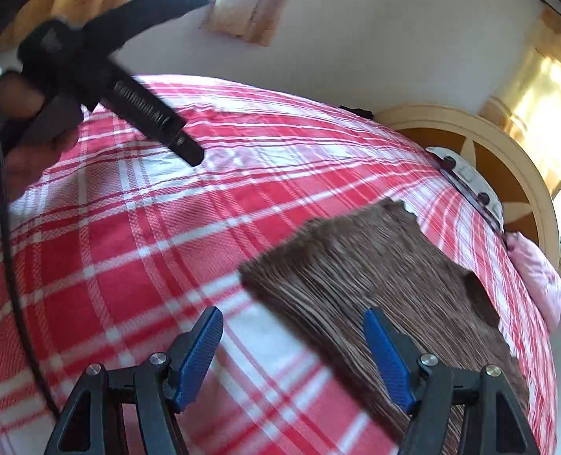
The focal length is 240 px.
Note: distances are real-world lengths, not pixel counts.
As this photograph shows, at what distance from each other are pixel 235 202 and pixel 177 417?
0.541ft

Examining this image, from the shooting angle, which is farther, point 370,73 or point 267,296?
point 370,73

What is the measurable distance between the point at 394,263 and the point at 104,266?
0.791 feet

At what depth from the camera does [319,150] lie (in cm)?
38.9

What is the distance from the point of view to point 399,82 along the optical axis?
4.683ft

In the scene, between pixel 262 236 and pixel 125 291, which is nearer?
pixel 125 291

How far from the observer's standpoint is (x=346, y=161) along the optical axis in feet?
1.331

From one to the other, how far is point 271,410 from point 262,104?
1.615 feet

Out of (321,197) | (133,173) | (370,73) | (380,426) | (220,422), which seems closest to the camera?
(220,422)

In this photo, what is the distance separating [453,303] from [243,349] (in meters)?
0.249

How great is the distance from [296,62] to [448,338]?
67.77 inches

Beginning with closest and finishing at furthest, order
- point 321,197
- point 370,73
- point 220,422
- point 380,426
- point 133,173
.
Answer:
point 220,422, point 380,426, point 133,173, point 321,197, point 370,73

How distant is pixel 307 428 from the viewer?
94 mm

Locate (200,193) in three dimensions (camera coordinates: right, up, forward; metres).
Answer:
(-0.066, 0.029, 0.191)

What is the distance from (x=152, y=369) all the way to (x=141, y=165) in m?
0.175

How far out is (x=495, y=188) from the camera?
1.083 meters

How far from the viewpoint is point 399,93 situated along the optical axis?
145.6cm

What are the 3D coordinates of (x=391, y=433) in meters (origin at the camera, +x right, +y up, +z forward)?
(0.072, -0.133, 0.101)

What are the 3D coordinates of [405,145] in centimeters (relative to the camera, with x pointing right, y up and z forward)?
(60.9, 42.0, 103.4)

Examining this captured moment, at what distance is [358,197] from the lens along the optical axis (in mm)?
317

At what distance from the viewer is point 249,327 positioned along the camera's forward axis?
0.128 meters

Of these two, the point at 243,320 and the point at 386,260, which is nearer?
the point at 243,320

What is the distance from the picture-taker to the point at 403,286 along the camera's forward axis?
8.00 inches
